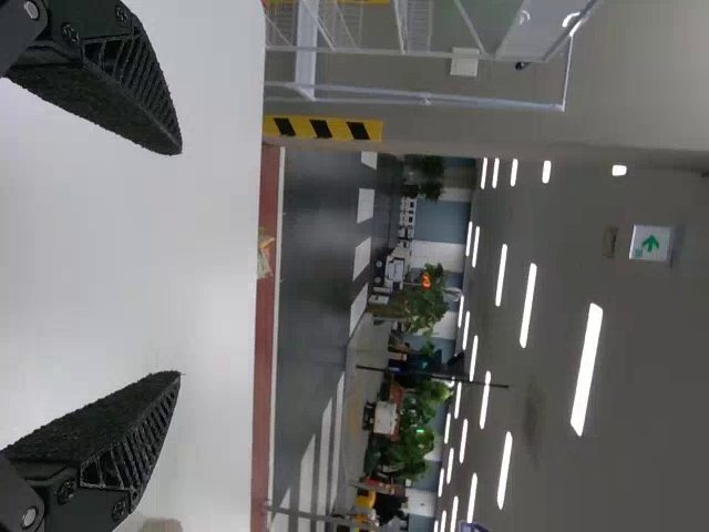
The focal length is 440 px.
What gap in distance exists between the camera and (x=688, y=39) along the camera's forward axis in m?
1.838

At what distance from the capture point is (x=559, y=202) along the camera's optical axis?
17.797ft

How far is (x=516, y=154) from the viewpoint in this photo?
2.441 meters

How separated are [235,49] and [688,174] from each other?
3.238 metres

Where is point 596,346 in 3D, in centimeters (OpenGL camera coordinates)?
(218.8, -76.3, -389.3)

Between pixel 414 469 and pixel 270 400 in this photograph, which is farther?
pixel 414 469

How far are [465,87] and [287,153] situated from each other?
161.7 cm

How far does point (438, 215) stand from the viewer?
1142.0cm

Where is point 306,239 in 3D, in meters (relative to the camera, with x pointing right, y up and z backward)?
(-0.436, 0.201, -4.018)

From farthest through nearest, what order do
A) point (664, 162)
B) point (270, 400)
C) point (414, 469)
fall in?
point (414, 469)
point (270, 400)
point (664, 162)

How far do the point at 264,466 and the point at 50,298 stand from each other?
11.301ft

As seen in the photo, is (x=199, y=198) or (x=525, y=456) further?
(x=525, y=456)

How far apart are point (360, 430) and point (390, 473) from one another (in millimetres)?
2002

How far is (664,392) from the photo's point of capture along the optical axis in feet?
9.280

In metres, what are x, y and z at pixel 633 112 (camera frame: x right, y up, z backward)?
(1.238, 0.662, -1.908)

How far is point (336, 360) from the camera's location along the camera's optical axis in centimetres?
602.3

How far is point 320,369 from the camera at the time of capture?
5092 millimetres

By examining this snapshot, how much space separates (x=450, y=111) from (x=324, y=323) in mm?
3384

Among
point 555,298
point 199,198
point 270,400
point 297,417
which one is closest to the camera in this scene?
point 199,198

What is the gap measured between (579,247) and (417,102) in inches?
135.19

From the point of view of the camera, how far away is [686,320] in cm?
267.5

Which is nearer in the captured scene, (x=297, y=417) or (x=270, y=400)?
(x=270, y=400)

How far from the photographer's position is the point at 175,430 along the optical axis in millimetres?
475
